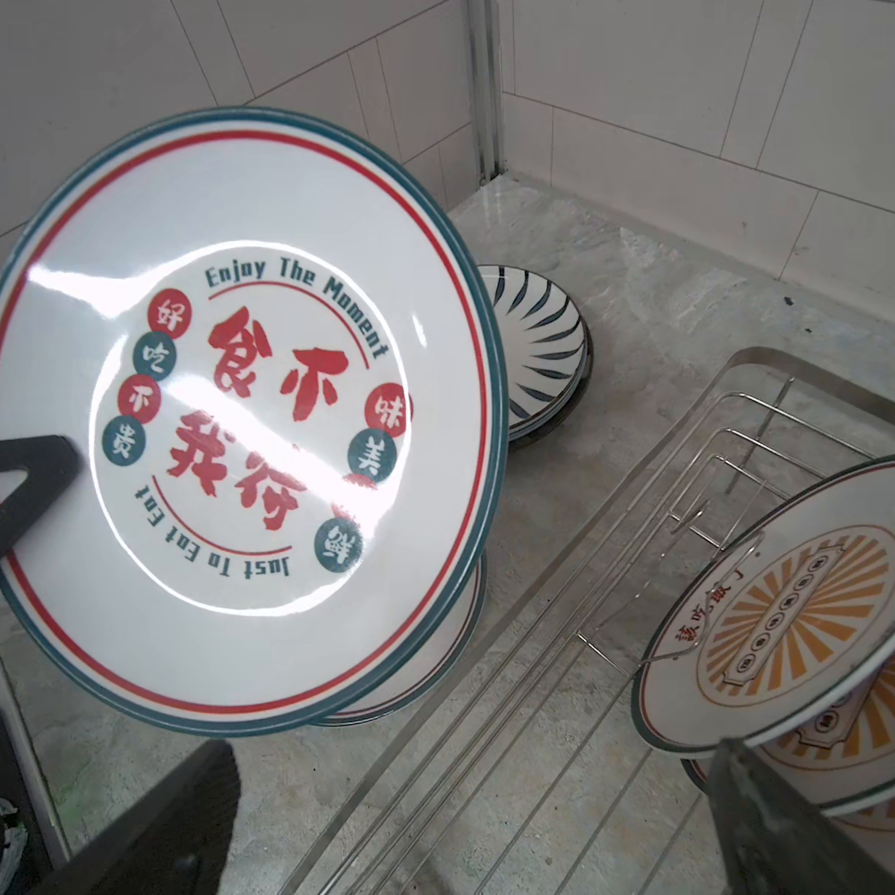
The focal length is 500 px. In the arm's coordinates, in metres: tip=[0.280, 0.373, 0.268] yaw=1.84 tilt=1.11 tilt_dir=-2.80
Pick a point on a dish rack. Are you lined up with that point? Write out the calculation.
Dish rack: at (517, 790)
Going straight down, the gripper lands at: (522, 838)
Offset right in the picture ≈ -0.002 m
Offset up in the picture ≈ 0.022 m
Picture right, in the arm's axes = (cos(yaw), sin(yaw)) = (cos(1.84), sin(1.84)) = (-0.266, 0.964)
Picture up, in the arm's axes = (-sin(yaw), cos(yaw)) = (-0.964, -0.266)
Move = offset right × picture right + offset up × picture up = -0.002 × (-0.266, 0.964) + 0.022 × (-0.964, -0.266) = (-0.021, -0.008) m
Goal = tip + move = (0.280, 0.373) + (-0.021, -0.008) = (0.259, 0.365) m
Distance to move = √((-0.021)² + (-0.008)²) = 0.022 m
Lined up (within 0.02 m)? 0.022 ≥ 0.02, so no
